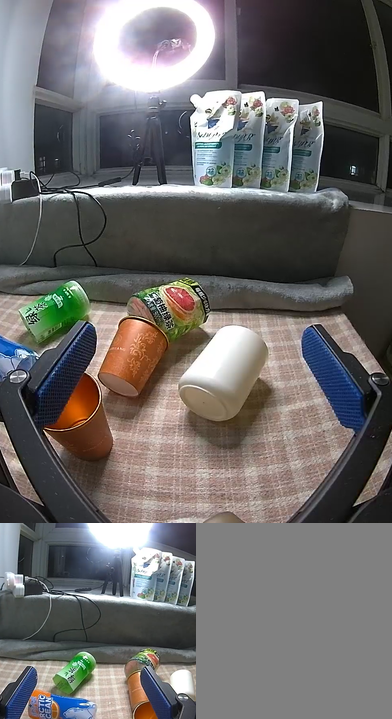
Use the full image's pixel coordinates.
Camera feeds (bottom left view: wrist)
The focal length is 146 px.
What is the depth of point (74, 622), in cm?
46.3
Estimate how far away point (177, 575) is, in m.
0.527
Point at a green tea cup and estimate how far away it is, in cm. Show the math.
Pixel: (75, 675)
Edge pixels: (66, 664), (83, 680)
Apparent span = sqrt((83 - 66)**2 + (680 - 664)**2) = 23 px
Real span ~ 5.7 cm
Depth = focal length * real span / apparent span = 146 * 5.7 / 23 = 36.2 cm
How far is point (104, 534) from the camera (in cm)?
45.6
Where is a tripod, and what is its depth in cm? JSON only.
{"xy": [115, 575], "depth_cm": 50.0}
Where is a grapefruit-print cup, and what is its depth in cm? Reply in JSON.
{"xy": [143, 660], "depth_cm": 34.6}
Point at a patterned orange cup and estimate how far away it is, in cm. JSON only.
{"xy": [135, 688], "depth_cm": 29.7}
